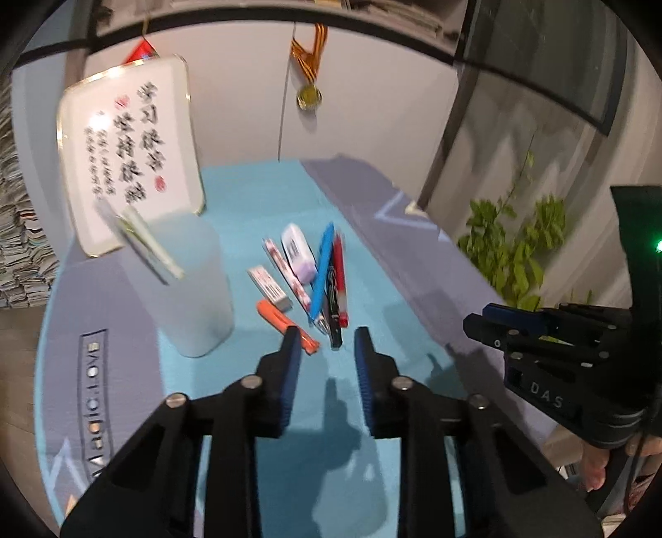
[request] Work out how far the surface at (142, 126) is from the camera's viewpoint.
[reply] The camera sees the surface at (142, 126) at a depth of 21 centimeters.
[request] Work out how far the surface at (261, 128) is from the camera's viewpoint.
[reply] The camera sees the surface at (261, 128) at a depth of 54 centimeters.
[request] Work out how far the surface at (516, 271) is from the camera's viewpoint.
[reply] The camera sees the surface at (516, 271) at a depth of 52 centimeters.
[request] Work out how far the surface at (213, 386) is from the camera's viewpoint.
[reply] The camera sees the surface at (213, 386) at a depth of 17 centimeters.
